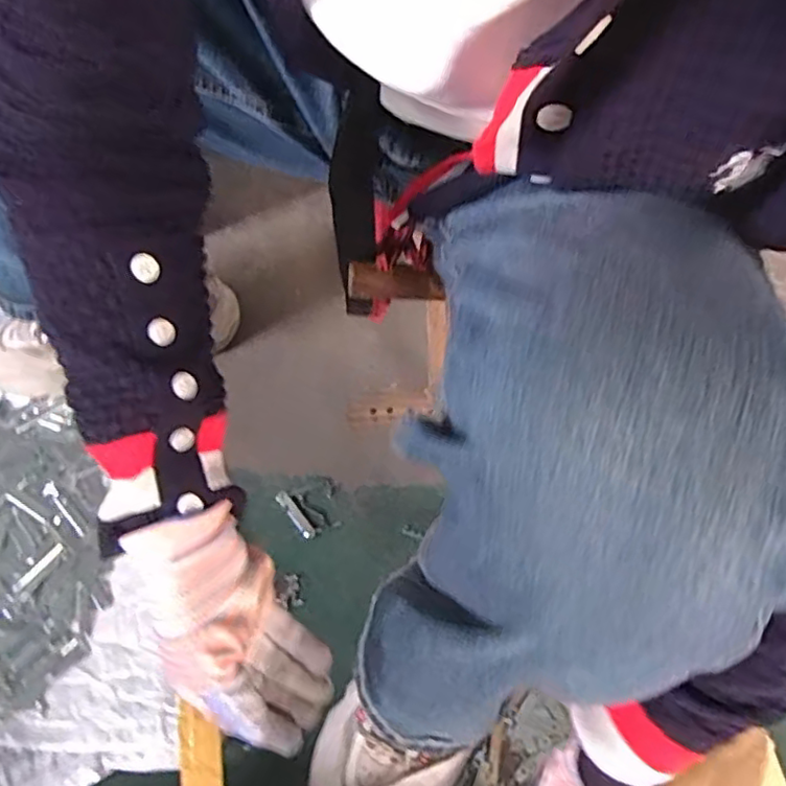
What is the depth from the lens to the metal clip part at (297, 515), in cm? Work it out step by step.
Opposite edges: (282, 491), (315, 537)
Real span across the view ≈ 5.6 cm
Span in the image = √((315 − 282)² + (537 − 491)²) = 57 px
Focal length ≈ 650 px
Distance from the camera = focal length × real span ÷ span in the image = 650 × 5.6 ÷ 57 = 63.9 cm
